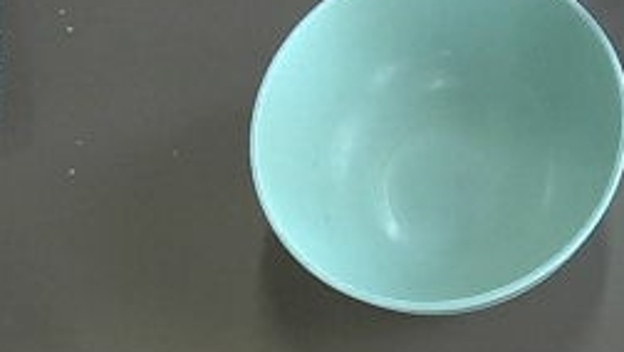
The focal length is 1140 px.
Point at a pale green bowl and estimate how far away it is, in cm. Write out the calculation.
Pixel: (444, 115)
Endpoints: (307, 267), (573, 1)
Apparent span = √((573 − 307)² + (267 − 1)²) = 376 px
Real span ≈ 13.4 cm
Distance = focal length × real span / apparent span = 1140 × 13.4 / 376 = 40.6 cm
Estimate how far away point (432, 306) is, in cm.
38.5
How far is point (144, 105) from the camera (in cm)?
49.3
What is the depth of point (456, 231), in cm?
44.1
